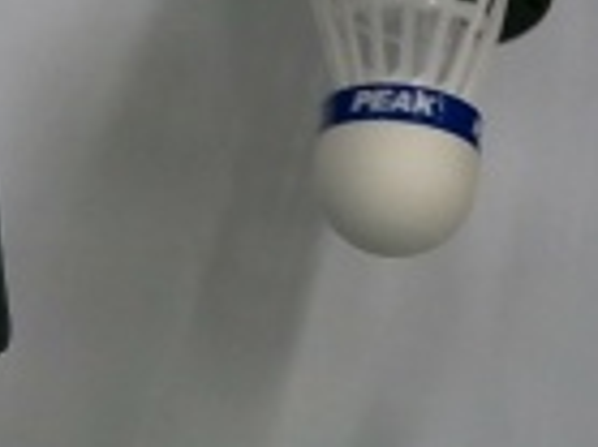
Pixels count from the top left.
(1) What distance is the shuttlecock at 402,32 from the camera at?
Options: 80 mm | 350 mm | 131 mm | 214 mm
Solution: 131 mm
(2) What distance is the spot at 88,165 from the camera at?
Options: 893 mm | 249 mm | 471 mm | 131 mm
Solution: 249 mm
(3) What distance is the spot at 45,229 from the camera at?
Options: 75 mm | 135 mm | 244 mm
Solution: 244 mm
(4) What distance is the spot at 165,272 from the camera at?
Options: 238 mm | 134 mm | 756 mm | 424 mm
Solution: 238 mm
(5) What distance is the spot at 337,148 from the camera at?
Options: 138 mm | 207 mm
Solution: 138 mm
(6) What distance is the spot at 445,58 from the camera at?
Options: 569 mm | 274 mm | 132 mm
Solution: 132 mm
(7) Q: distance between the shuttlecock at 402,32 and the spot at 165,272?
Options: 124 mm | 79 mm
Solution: 124 mm
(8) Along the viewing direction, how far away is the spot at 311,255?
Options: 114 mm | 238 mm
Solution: 238 mm
